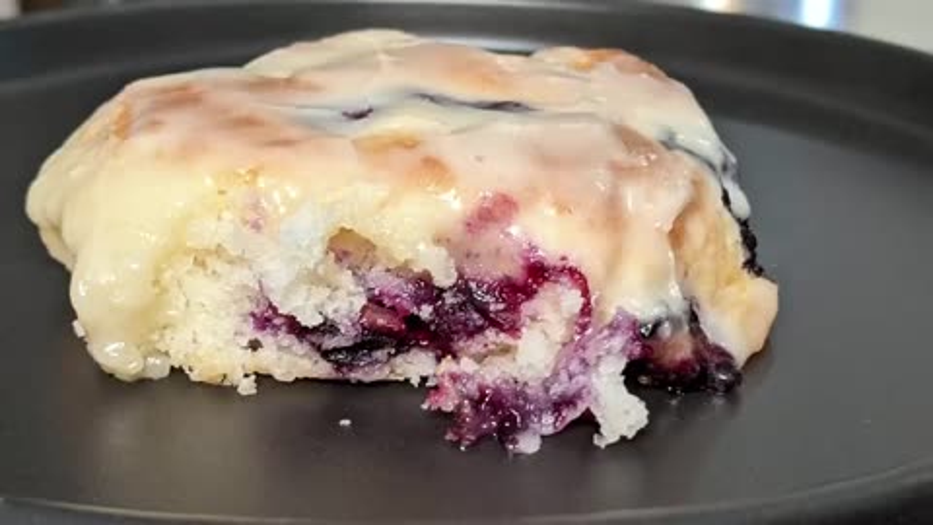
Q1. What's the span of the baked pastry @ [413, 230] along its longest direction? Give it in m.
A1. 0.088 m

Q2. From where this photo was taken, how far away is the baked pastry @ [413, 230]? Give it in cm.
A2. 26.5 cm

